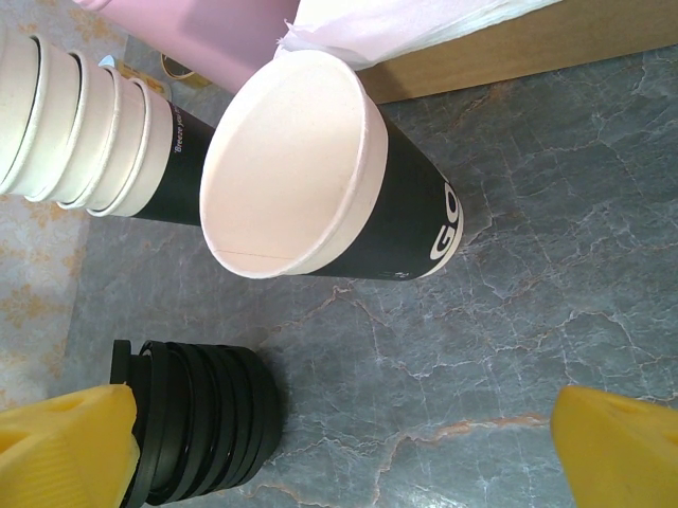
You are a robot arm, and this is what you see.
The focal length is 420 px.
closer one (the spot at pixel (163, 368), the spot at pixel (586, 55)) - The spot at pixel (586, 55).
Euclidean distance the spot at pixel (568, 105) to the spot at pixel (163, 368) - 24 centimeters.
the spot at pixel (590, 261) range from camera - 18 centimeters.
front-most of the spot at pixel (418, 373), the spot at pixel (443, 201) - The spot at pixel (443, 201).
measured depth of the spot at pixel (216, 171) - 18 centimeters.
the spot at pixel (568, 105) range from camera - 20 centimeters.
